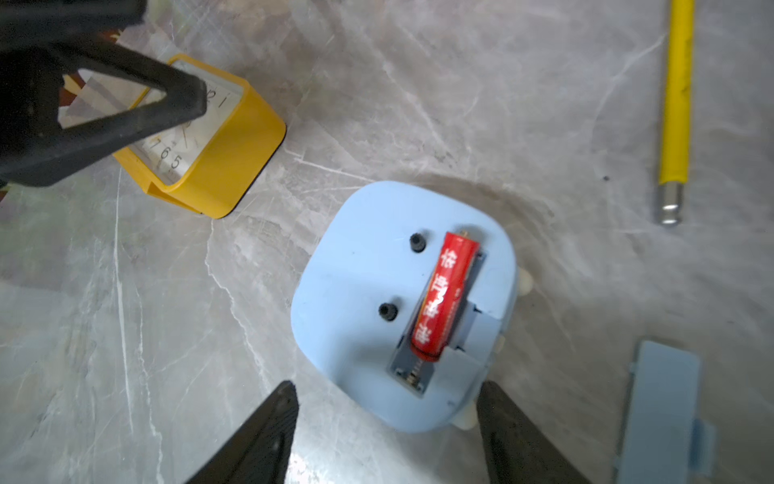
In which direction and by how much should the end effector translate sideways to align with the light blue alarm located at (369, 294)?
left 0.8 centimeters
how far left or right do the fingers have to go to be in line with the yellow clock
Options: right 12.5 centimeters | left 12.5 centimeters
left 12.5 centimeters
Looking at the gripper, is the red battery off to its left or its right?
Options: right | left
right
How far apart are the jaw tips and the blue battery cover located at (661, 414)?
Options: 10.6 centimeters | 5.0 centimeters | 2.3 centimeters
10.6 centimeters
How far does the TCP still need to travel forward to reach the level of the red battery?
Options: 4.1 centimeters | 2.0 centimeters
2.0 centimeters
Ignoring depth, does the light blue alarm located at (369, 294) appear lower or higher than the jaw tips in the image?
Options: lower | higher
higher
